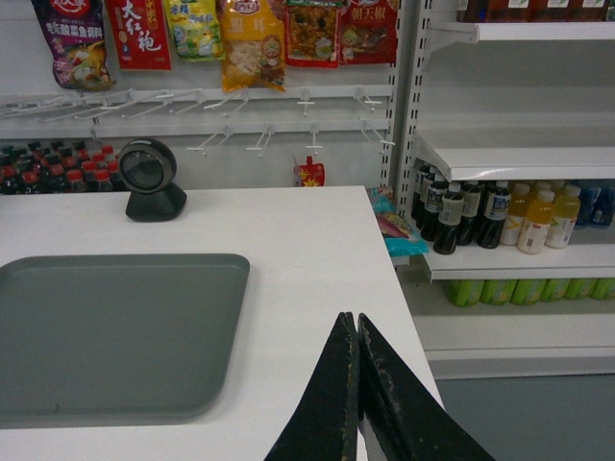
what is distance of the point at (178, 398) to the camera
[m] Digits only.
0.361
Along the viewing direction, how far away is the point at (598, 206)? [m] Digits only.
1.188
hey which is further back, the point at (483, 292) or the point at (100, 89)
point at (483, 292)
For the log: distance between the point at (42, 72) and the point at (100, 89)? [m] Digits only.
0.165
